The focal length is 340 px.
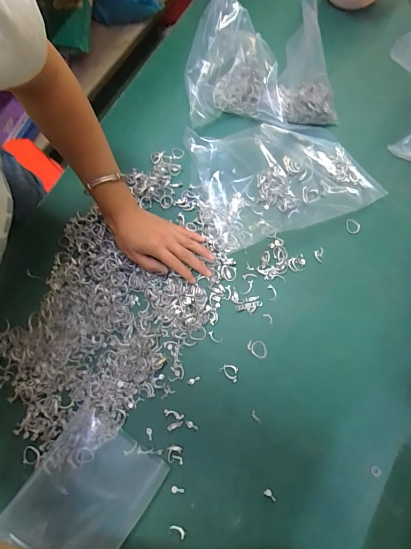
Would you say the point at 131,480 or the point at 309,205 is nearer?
the point at 131,480

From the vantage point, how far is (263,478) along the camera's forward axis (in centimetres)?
43.7

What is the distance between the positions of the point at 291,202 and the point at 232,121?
0.182 m

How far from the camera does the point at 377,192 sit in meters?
0.515

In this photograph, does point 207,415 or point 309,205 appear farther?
point 309,205

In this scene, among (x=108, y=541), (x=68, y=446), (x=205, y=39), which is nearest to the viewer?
(x=108, y=541)

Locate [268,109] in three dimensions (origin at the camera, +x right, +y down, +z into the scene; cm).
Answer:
(10.6, -27.8, 55.9)

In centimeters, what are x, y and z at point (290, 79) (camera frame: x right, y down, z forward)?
(14.0, -32.2, 54.3)

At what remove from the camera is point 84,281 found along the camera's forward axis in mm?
511

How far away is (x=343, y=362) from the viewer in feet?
1.508

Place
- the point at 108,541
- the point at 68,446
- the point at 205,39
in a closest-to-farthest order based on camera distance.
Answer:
the point at 108,541 < the point at 68,446 < the point at 205,39

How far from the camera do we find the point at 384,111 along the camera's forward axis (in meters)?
0.560

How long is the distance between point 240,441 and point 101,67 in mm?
1426

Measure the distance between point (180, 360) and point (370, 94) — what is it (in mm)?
552

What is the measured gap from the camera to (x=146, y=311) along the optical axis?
498 mm

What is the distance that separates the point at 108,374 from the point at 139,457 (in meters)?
0.111

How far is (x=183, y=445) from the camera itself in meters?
0.451

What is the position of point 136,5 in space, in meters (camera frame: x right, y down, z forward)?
(-0.256, -0.999, 1.227)

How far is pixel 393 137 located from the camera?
53.5 centimetres

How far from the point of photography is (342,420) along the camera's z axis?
0.446m

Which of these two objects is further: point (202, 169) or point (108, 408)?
point (108, 408)

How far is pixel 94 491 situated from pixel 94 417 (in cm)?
8.1

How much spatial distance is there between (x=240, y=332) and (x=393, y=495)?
0.861 feet
